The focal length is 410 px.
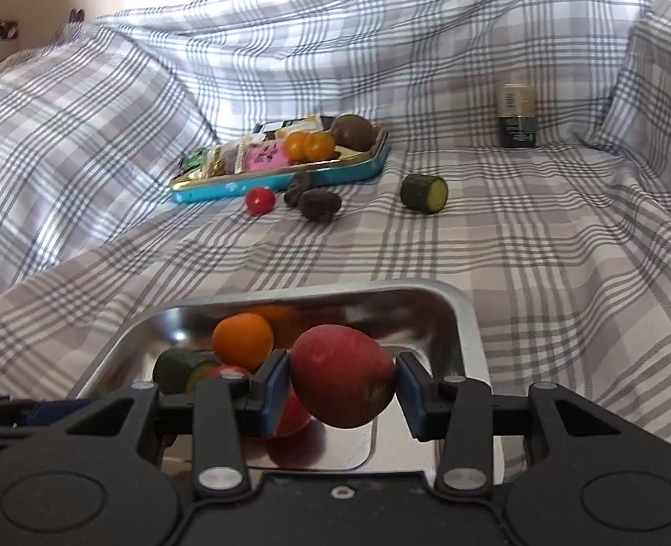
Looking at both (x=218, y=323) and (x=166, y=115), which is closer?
(x=218, y=323)

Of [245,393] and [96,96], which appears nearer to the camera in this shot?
[245,393]

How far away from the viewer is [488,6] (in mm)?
484

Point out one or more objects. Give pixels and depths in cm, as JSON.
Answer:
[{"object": "red fruit", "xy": [342, 374], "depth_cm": 12.3}]

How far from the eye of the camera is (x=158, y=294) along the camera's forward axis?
0.342 m

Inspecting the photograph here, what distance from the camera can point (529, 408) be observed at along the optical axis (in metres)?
0.081

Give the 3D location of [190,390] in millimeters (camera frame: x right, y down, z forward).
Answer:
(-84, 68, 226)

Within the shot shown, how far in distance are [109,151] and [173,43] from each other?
0.813ft

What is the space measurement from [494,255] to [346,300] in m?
0.121

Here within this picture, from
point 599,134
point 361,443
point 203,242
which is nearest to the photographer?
point 361,443

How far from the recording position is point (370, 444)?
20.8cm

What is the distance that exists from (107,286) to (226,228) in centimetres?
14.1

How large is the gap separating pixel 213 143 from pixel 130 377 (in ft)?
1.719

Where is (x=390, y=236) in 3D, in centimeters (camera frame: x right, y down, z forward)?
(4.8, -3.2, 36.2)

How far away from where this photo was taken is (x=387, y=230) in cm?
37.2

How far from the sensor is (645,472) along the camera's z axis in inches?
1.89

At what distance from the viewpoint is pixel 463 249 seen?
32.0 centimetres

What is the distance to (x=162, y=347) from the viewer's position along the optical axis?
0.299m
